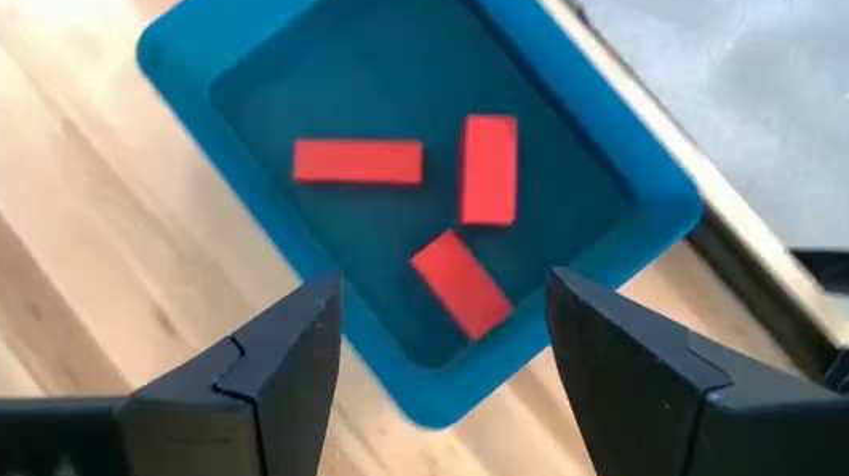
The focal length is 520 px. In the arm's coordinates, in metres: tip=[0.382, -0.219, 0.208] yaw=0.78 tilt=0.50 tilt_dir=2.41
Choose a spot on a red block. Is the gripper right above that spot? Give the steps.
Red block: pixel (462, 285)
Spot straight below the gripper: (429, 280)
Offset right in the picture ≈ 0.020 m
Offset up in the picture ≈ -0.003 m
Picture right, in the arm's axes = (cos(yaw), sin(yaw)) = (cos(0.78), sin(0.78)) = (0.711, 0.703)
Picture up, in the arm's axes = (-sin(yaw), cos(yaw)) = (-0.703, 0.711)
Move = offset right · picture right + offset up · picture up = 0.020 · (0.711, 0.703) + (-0.003) · (-0.703, 0.711) = (0.016, 0.012) m
Target = tip + move = (0.382, -0.219) + (0.016, 0.012) = (0.398, -0.207) m
Length of the move = √(0.016² + 0.012²) = 0.02000 m
Lined up (within 0.02 m)? 0.02000 ≥ 0.02, so no
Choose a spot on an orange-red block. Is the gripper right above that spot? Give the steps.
Orange-red block: pixel (331, 160)
Spot straight below the gripper: (429, 280)
Offset right in the picture ≈ -0.057 m
Offset up in the picture ≈ 0.070 m
Picture right, in the arm's axes = (cos(yaw), sin(yaw)) = (cos(0.78), sin(0.78)) = (0.711, 0.703)
Picture up, in the arm's axes = (-sin(yaw), cos(yaw)) = (-0.703, 0.711)
Move = offset right · picture right + offset up · picture up = -0.057 · (0.711, 0.703) + 0.070 · (-0.703, 0.711) = (-0.090, 0.010) m
Target = tip + move = (0.382, -0.219) + (-0.090, 0.010) = (0.292, -0.209) m
Length of the move = √((-0.090)² + 0.010²) = 0.091 m
Lined up (within 0.02 m)? 0.091 ≥ 0.02, so no
